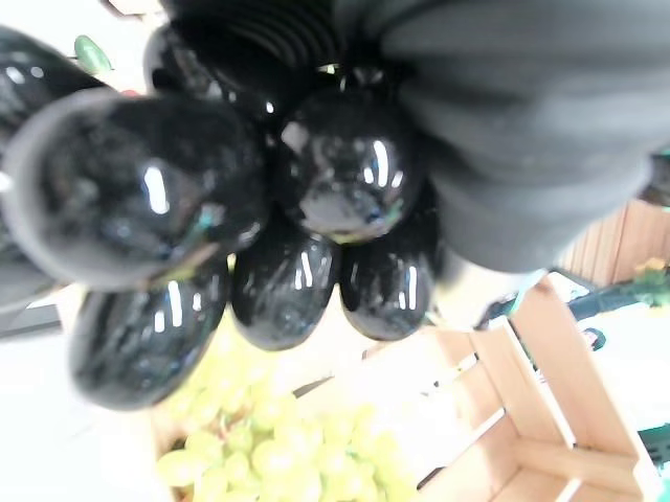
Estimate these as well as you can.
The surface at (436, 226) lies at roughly three inches from the camera.
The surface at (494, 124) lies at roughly two inches from the camera.
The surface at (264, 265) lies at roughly three inches from the camera.
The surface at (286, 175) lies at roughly two inches from the camera.
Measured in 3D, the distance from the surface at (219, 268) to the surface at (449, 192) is two inches.
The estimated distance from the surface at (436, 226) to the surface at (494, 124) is one inch.
